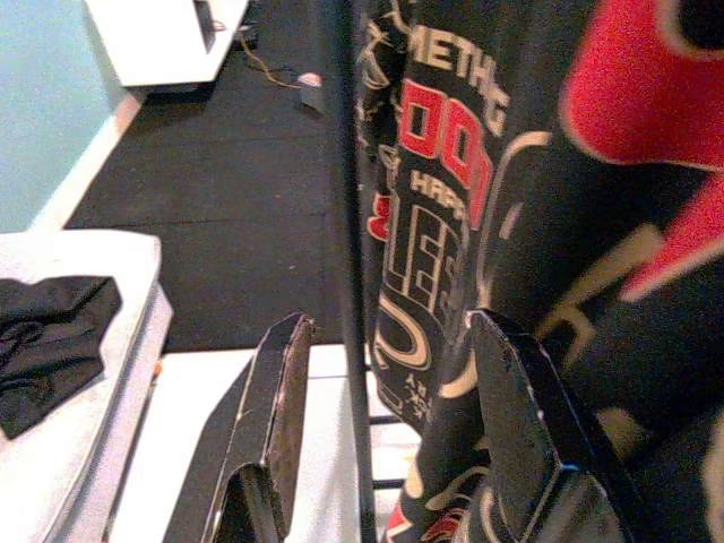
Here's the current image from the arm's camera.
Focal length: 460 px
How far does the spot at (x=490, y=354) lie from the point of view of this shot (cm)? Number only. 10
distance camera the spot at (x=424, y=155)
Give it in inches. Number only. 9
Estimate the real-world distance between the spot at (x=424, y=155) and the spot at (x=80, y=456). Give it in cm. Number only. 55
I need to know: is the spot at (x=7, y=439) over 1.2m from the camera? no
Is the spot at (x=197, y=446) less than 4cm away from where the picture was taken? no
